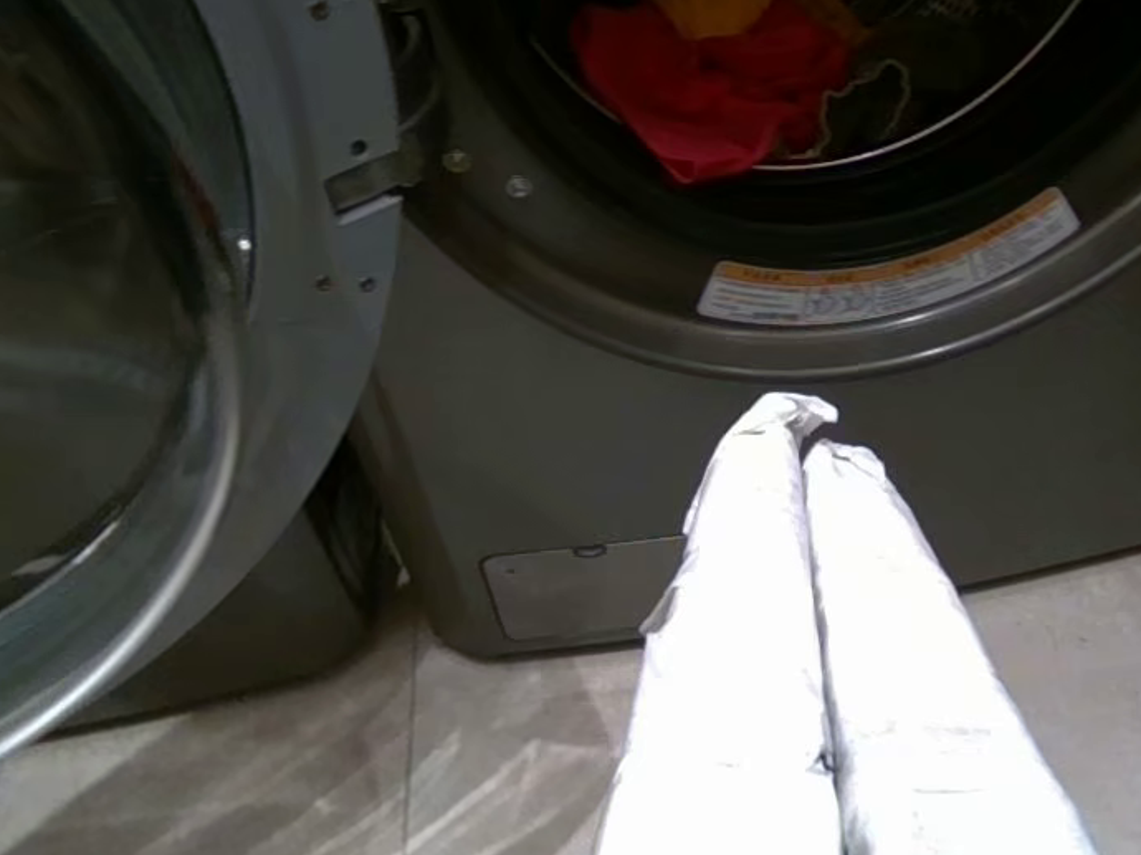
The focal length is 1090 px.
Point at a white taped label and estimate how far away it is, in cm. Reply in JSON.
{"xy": [754, 293], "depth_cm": 66.2}
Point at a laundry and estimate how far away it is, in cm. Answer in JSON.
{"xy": [718, 98], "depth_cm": 72.1}
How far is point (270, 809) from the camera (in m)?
0.810
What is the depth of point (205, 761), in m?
0.839
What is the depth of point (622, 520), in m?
0.753
